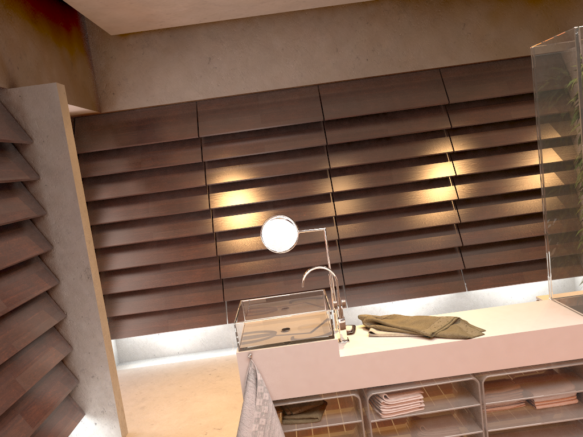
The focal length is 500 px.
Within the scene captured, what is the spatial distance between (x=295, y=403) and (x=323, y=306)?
0.48m

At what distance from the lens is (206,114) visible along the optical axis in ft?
13.1

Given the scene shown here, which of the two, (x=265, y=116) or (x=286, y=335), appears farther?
(x=265, y=116)

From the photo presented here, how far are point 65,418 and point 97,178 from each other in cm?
198

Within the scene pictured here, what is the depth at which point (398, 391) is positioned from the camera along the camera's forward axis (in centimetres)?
220

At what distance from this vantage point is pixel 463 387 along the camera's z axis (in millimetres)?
2312

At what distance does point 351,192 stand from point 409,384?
7.01ft

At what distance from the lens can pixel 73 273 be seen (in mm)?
2730

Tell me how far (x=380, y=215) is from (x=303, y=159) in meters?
0.77

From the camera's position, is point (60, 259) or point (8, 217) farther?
point (60, 259)

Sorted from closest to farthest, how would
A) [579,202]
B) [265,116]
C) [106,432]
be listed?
[579,202] → [106,432] → [265,116]

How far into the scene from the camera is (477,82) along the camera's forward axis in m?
3.98

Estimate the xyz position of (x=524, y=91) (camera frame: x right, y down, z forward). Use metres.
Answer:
(1.81, -0.99, 3.92)

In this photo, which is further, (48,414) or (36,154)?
(36,154)

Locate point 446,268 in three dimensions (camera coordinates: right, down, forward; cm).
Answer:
(125, 41, 408)

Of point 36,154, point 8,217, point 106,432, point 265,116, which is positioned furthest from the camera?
point 265,116

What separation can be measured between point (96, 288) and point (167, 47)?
2.06 m

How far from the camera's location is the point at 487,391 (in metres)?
2.25

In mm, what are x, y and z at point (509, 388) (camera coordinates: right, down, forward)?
(969, 756, 2247)

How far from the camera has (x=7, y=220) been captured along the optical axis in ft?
7.56

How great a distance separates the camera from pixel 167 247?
4.07 meters

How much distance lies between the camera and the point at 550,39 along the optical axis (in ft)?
7.03

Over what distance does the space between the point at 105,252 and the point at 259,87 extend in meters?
1.81
